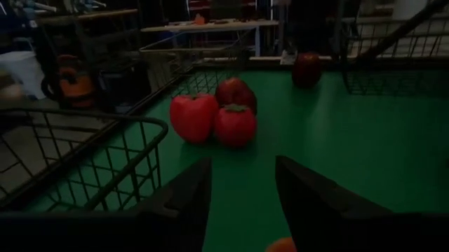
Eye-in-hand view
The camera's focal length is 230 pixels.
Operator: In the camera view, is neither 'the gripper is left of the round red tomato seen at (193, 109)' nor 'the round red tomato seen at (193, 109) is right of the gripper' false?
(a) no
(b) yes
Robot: a
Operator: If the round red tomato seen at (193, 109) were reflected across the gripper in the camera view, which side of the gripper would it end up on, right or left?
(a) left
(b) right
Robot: b
